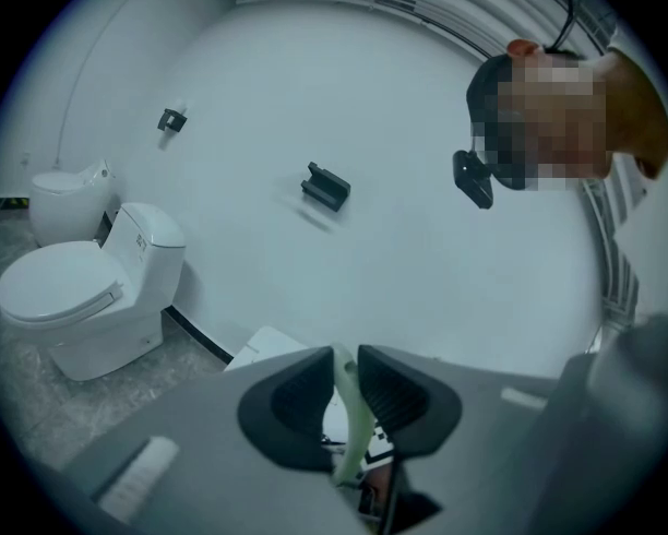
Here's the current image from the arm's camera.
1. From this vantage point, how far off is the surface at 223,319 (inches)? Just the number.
29.6
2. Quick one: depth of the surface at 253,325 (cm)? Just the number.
74.1
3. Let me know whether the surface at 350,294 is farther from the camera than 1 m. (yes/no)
No.
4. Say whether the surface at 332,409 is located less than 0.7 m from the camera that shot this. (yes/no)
Yes.
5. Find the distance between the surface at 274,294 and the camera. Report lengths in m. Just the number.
0.707
